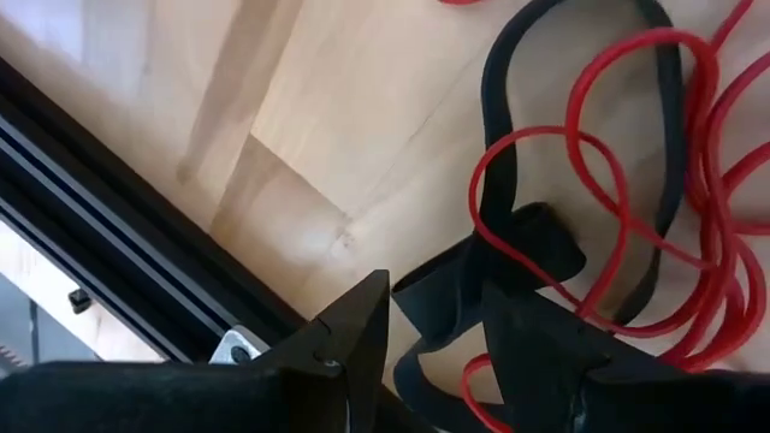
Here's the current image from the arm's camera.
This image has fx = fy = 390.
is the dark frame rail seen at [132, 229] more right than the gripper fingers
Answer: no
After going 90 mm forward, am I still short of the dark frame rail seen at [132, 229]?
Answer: no
